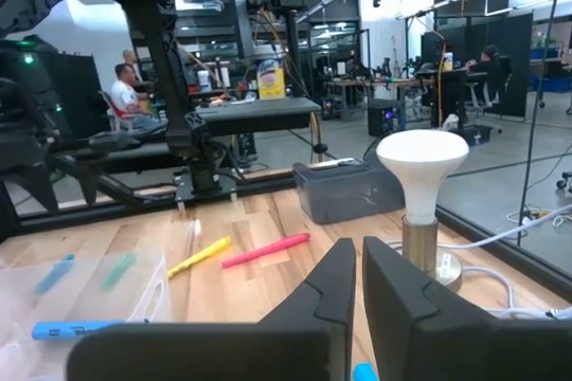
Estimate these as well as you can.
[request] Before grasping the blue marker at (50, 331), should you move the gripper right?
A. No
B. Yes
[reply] A
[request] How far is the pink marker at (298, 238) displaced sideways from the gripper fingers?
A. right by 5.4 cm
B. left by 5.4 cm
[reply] B
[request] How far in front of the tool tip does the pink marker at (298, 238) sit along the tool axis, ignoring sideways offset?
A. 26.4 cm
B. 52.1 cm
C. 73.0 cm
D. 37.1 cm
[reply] D
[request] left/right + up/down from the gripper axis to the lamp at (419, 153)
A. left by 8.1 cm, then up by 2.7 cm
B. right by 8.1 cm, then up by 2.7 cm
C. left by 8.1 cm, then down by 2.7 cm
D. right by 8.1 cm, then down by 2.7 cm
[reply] D
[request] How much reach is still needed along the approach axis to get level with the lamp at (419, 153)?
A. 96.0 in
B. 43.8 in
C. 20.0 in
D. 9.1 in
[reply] D
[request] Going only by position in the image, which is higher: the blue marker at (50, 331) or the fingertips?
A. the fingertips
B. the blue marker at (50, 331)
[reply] A
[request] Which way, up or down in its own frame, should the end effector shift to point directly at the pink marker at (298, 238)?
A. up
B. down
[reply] B
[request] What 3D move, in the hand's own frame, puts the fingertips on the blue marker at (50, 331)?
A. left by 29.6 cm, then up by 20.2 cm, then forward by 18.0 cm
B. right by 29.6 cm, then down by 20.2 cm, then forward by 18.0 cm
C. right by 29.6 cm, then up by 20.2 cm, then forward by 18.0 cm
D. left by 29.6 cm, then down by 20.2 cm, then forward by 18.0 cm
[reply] D
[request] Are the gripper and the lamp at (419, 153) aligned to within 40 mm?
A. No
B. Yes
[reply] A
